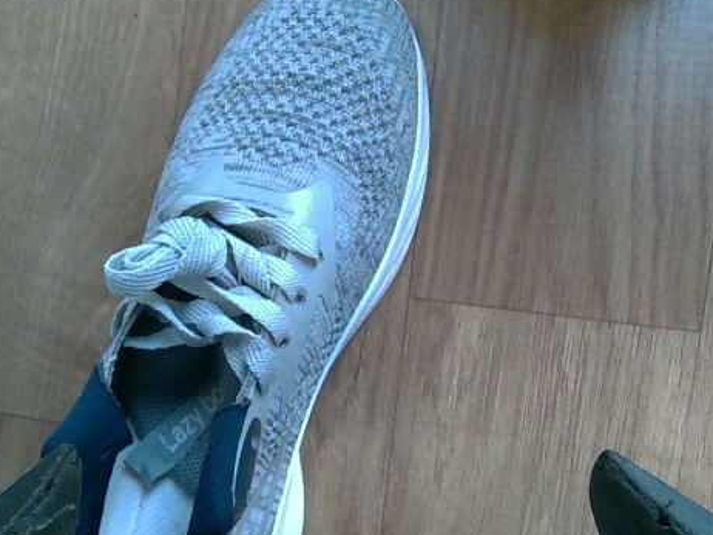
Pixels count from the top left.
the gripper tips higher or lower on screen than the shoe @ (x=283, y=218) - Lower.
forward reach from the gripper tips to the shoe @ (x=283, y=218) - 94mm.
